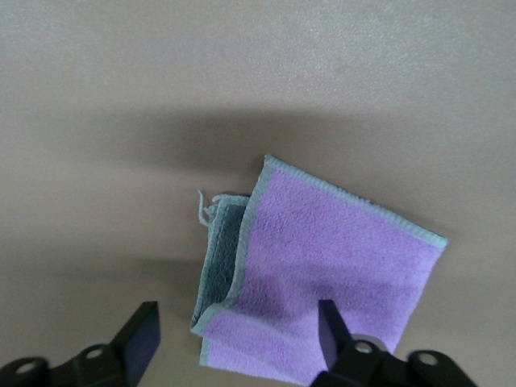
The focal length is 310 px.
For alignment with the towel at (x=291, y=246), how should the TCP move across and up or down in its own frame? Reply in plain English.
To center the towel on the tool axis, the gripper moves 2.8 centimetres right and 3.2 centimetres up.
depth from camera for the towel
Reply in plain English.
In this image, the depth of the towel is roughly 16.6 centimetres.
